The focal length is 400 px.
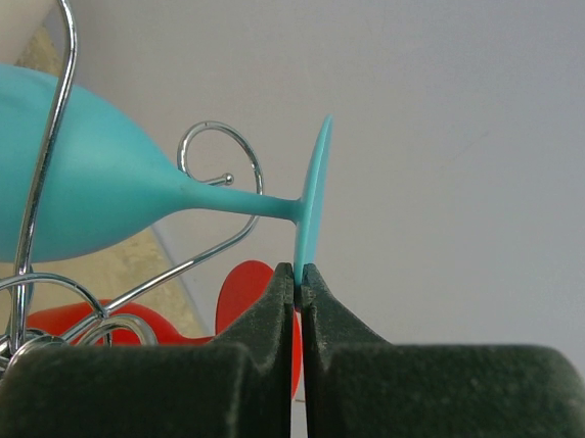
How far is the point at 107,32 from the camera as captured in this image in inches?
17.83

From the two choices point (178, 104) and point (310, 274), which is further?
point (178, 104)

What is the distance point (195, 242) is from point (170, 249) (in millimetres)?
50

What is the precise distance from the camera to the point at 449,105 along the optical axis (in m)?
0.37

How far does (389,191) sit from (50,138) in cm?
35.3

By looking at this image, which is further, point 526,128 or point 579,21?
point 526,128

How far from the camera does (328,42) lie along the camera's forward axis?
379 mm

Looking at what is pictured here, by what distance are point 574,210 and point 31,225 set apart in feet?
1.41

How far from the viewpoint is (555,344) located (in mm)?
456

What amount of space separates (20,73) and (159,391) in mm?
173

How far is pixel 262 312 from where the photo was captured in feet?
0.32

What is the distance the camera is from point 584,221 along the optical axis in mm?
375

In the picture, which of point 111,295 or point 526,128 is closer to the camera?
point 526,128

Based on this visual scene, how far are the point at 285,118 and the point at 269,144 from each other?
3.8 centimetres

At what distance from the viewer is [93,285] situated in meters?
0.49

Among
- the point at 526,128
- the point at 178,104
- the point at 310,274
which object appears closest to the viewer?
the point at 310,274

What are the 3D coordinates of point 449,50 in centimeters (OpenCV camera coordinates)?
(13.7, -14.7, 34.7)

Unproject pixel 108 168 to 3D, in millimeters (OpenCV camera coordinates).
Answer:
(-68, -19, 149)

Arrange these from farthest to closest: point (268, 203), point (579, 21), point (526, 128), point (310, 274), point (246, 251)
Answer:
point (246, 251) → point (526, 128) → point (579, 21) → point (268, 203) → point (310, 274)

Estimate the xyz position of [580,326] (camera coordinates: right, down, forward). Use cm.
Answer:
(31.9, 11.9, 43.3)

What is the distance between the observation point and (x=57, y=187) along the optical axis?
5.65 inches

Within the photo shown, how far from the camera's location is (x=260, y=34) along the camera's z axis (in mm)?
397

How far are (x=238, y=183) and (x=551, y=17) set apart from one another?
352 mm
